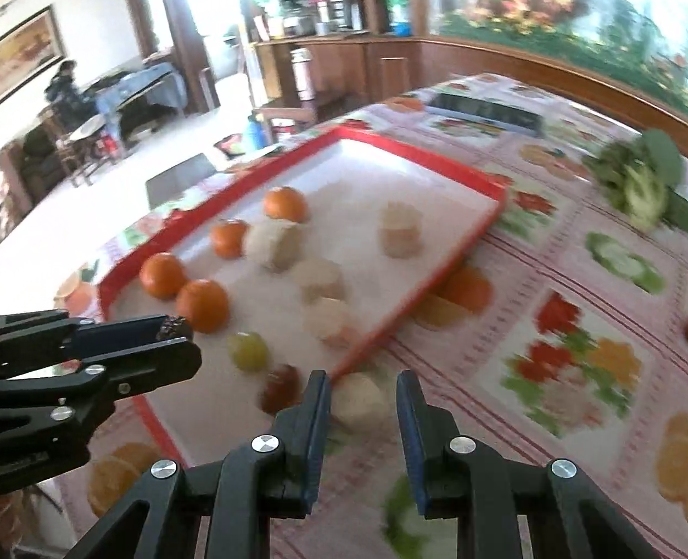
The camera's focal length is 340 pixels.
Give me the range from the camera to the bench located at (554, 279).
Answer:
210 millimetres
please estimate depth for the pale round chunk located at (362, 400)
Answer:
149 millimetres
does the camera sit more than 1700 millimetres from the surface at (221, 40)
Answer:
yes
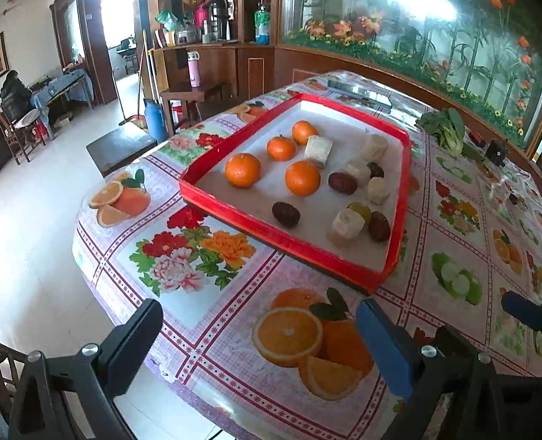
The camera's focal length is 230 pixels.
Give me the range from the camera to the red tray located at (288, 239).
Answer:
169 millimetres
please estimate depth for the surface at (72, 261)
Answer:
893 millimetres
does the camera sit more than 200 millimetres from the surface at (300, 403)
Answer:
no
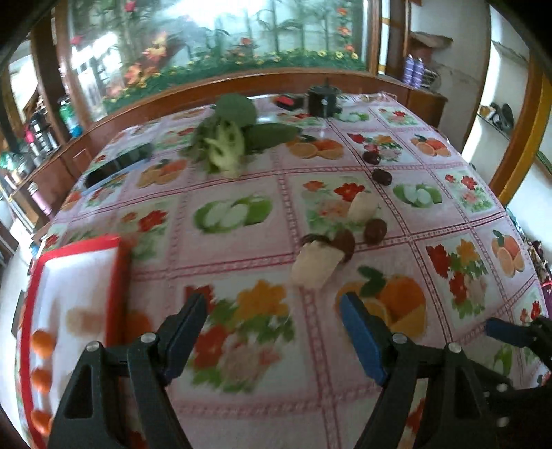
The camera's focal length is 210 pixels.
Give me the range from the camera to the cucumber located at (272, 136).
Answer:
303 millimetres
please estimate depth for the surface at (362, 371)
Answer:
124 millimetres
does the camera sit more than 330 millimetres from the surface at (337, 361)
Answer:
no
